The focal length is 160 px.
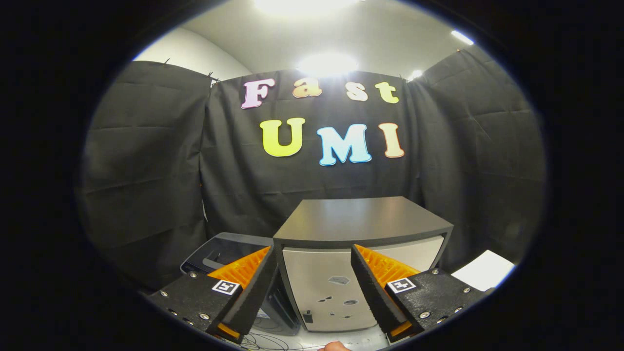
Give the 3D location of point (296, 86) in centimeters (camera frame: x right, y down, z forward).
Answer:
(-15.3, -81.2, 100.9)

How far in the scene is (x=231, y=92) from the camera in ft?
3.07

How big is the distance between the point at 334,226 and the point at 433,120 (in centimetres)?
114.1

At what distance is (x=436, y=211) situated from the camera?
848 mm

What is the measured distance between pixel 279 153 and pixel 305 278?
2.967 ft

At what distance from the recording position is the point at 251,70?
1.72 meters

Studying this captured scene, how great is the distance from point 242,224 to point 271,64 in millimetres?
2367

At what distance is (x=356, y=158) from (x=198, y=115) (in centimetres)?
123.6

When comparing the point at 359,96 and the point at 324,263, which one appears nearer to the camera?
the point at 324,263

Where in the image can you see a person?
(335,346)

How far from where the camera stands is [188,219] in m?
0.72

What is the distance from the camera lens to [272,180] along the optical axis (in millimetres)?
1007

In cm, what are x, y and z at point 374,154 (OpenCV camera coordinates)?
(39.5, -17.7, 100.7)

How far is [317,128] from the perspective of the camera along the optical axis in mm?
1038

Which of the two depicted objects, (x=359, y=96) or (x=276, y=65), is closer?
(x=359, y=96)

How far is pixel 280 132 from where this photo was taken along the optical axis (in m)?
1.03

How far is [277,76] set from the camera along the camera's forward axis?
993 millimetres

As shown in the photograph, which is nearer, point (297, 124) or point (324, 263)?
point (324, 263)
